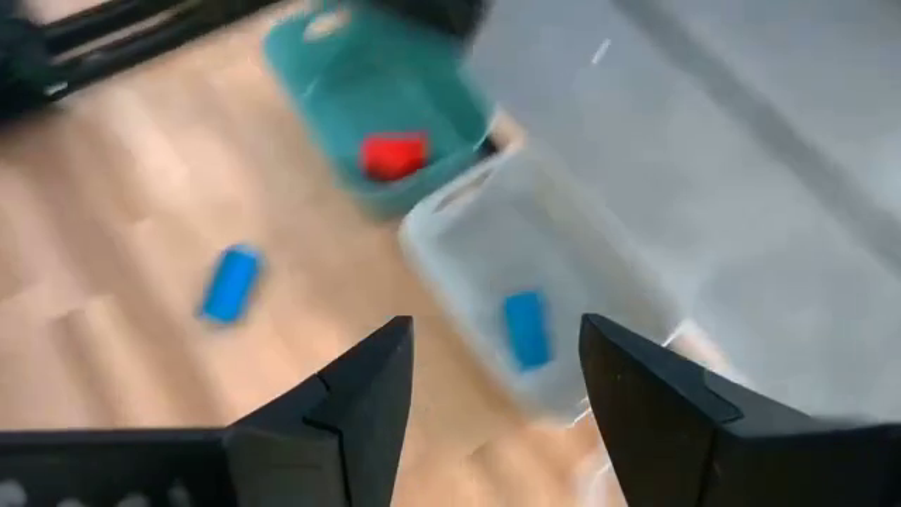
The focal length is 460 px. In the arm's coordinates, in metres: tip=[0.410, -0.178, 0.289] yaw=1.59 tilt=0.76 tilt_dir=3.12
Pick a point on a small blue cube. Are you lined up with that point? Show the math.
Small blue cube: pixel (524, 304)
Where the gripper would land, going straight down: (458, 414)
Gap right in the picture: about 0.057 m
Gap up in the picture: about 0.091 m
Picture right, in the arm's axes = (cos(yaw), sin(yaw)) = (cos(1.59), sin(1.59)) = (-0.019, 1.000)
Picture up, in the arm's axes = (-sin(yaw), cos(yaw)) = (-1.000, -0.019)
Move = gap right * picture right + gap up * picture up = 0.057 * (-0.019, 1.000) + 0.091 * (-1.000, -0.019) = (-0.092, 0.055) m
Goal = tip + move = (0.410, -0.178) + (-0.092, 0.055) = (0.318, -0.123) m
Distance to move = sqrt((-0.092)^2 + 0.055^2) = 0.107 m
Lined up (within 0.02 m)? 0.107 >= 0.02, so no
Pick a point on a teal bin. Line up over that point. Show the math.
Teal bin: pixel (373, 79)
Where the gripper would land, going straight down: (458, 414)
Gap right in the picture: about -0.094 m
Gap up in the picture: about 0.341 m
Picture right, in the arm's axes = (cos(yaw), sin(yaw)) = (cos(1.59), sin(1.59)) = (-0.019, 1.000)
Picture up, in the arm's axes = (-sin(yaw), cos(yaw)) = (-1.000, -0.019)
Move = gap right * picture right + gap up * picture up = -0.094 * (-0.019, 1.000) + 0.341 * (-1.000, -0.019) = (-0.339, -0.100) m
Goal = tip + move = (0.410, -0.178) + (-0.339, -0.100) = (0.071, -0.278) m
Distance to move = sqrt((-0.339)^2 + (-0.100)^2) = 0.353 m
Lined up already (within 0.02 m)? 0.353 >= 0.02, so no
